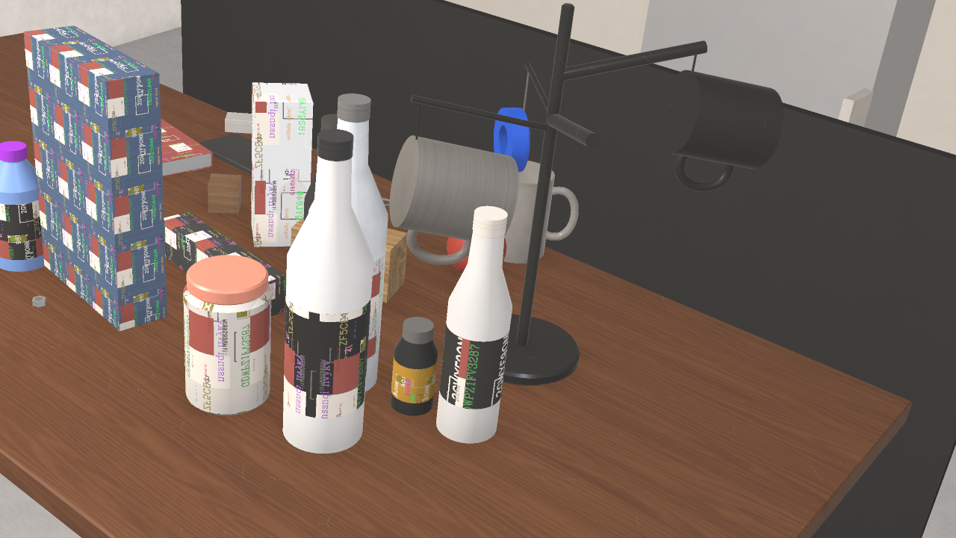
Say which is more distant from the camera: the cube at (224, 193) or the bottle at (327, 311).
The cube.
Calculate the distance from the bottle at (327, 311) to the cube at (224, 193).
Roughly 21.3 in.
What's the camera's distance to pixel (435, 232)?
Roughly 43.1 in.
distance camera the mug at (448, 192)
Roughly 41.9 in.
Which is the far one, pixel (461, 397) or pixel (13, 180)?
Pixel (13, 180).
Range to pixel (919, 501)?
Roughly 64.4 in.
